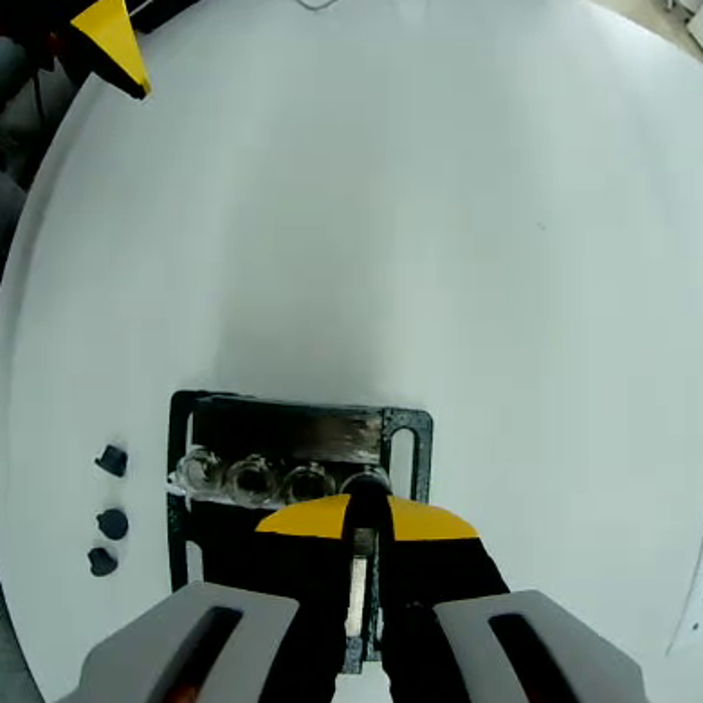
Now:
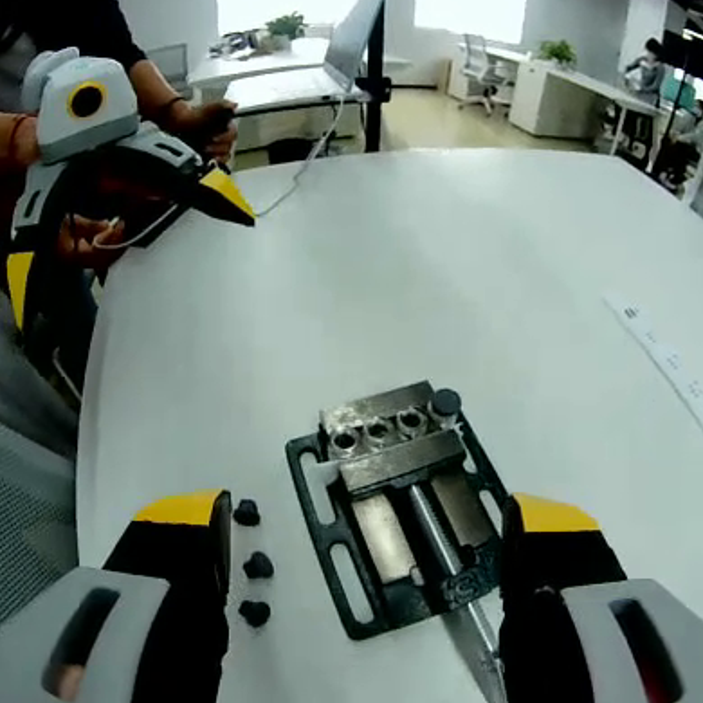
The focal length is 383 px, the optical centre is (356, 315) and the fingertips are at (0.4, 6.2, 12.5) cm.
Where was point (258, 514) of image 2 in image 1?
[125, 467]
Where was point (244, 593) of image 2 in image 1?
[97, 540]
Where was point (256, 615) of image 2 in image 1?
[103, 565]
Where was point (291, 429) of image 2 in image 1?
[190, 374]
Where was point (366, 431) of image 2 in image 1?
[236, 478]
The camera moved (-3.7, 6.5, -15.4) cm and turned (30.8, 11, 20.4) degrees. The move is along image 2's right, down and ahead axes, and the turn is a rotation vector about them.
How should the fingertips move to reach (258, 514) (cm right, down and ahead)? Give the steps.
Match in image 1: (125, 467)
Lens distortion: too large to triangulate
Depth by eye ≈ 22.3 cm
Right of the camera ≈ -6.5 cm
Down from the camera ≈ 13.1 cm
Offset = (right, down, depth) - fingertips = (-6.5, 13.1, 22.3) - (0.4, 6.2, 12.5) = (-6.9, 6.9, 9.8) cm
Between the fingers? no
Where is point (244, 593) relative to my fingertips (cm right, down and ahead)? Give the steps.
Match in image 1: (97, 540)
Lens distortion: too large to triangulate
Depth by eye ≈ 18.9 cm
Right of the camera ≈ -7.2 cm
Down from the camera ≈ 17.7 cm
Offset = (right, down, depth) - fingertips = (-7.2, 17.7, 18.9) - (0.4, 6.2, 12.5) = (-7.6, 11.5, 6.4) cm
Between the fingers? no
